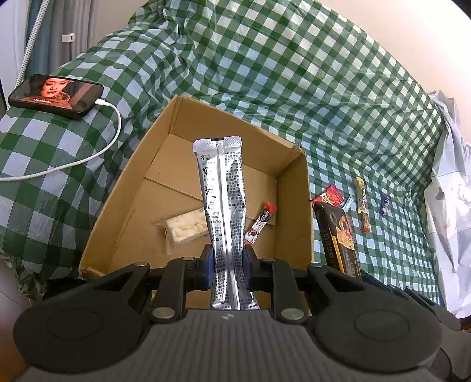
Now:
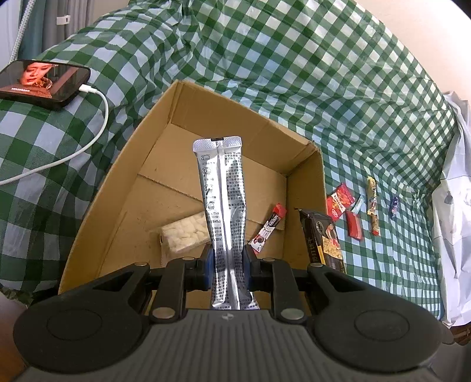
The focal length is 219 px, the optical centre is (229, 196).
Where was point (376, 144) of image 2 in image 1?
[363, 146]
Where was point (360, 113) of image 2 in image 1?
[346, 118]
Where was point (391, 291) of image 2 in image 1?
[386, 284]
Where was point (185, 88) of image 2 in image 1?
[183, 102]
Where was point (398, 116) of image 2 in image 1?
[384, 119]
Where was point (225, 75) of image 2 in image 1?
[218, 89]
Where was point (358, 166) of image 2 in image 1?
[347, 169]
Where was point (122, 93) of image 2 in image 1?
[129, 106]
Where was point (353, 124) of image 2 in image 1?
[340, 129]
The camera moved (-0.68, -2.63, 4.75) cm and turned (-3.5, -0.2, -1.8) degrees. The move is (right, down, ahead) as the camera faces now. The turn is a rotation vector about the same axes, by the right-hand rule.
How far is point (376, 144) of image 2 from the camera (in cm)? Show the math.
Match in image 1: (363, 146)
Lens distortion: too large to triangulate
Estimated depth ≈ 63.7 cm
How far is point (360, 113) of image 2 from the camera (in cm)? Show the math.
Match in image 1: (346, 118)
Lens distortion: too large to triangulate
Estimated depth ≈ 58.0 cm
